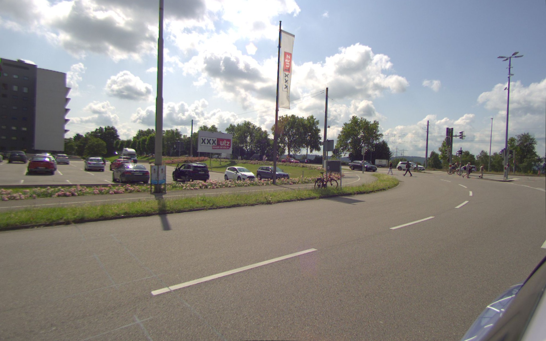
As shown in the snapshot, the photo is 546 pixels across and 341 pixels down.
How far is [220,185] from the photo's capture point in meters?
16.3

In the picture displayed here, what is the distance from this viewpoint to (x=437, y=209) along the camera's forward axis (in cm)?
1041

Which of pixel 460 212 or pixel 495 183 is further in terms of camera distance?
pixel 495 183

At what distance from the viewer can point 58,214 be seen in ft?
24.7

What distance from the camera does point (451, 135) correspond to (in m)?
39.9

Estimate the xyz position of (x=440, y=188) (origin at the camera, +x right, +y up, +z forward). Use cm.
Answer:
(1162, -140, 1922)

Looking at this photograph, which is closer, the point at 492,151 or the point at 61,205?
the point at 61,205

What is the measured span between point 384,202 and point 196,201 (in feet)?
26.0

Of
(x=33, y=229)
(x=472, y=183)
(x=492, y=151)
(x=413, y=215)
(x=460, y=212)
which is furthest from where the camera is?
(x=492, y=151)

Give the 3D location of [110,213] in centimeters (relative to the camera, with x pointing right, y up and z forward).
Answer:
(-456, -129, 811)

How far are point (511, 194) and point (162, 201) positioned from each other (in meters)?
18.2

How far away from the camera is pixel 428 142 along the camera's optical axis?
72.0 metres

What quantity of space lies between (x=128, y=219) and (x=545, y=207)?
15053 mm

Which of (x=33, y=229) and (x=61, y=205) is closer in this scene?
(x=33, y=229)

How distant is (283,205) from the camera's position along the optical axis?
1095cm

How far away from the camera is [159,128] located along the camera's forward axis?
13347 millimetres

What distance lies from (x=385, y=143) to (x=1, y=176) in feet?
255

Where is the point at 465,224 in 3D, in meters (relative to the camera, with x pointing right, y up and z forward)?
(5.36, -1.49, 7.72)

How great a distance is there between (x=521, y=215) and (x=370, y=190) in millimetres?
8189

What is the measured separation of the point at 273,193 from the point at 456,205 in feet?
25.1

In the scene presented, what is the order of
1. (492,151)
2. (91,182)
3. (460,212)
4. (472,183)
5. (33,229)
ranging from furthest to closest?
(492,151), (472,183), (91,182), (460,212), (33,229)

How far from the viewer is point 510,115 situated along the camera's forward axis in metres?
34.0

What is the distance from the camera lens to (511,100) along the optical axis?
34001 mm
